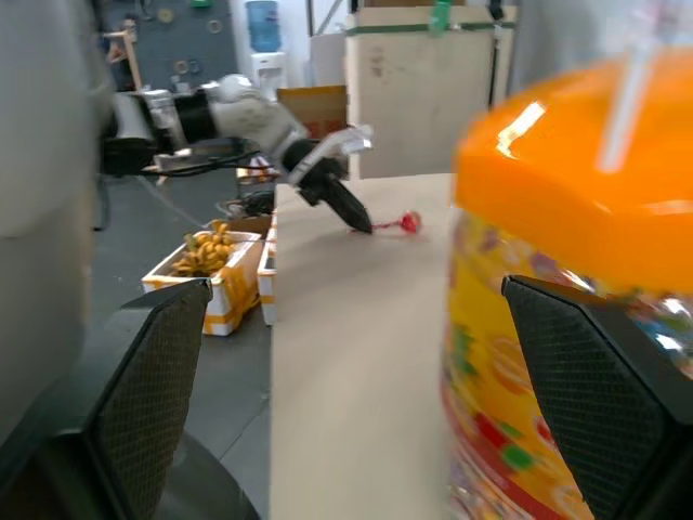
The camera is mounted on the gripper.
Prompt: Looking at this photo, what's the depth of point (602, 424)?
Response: 6.7 centimeters.

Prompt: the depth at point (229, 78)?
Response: 48.5 centimeters.

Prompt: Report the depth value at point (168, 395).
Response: 7.6 centimeters.

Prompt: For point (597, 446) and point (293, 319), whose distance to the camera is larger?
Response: Point (293, 319).

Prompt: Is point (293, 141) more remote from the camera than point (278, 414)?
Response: Yes.

